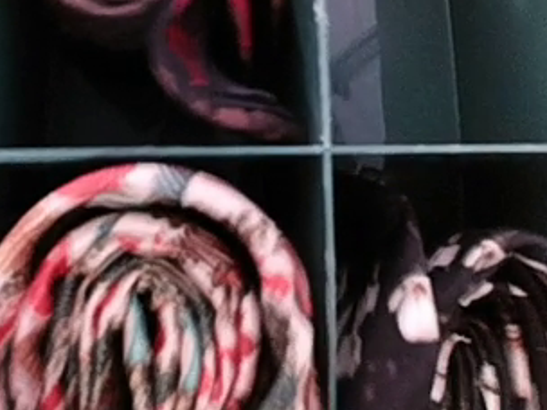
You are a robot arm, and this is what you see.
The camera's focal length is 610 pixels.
1. Please tell me the depth of pixel (152, 268) as seen from the camera. (Unit: cm)
10
2. Next, the distance between pixel (438, 292) and pixel (130, 365). (Unit: cm)
5
3. camera to pixel (396, 204) distance pls
(Unit: cm)
11
4. Say the depth of pixel (164, 40). (Unit: cm)
10
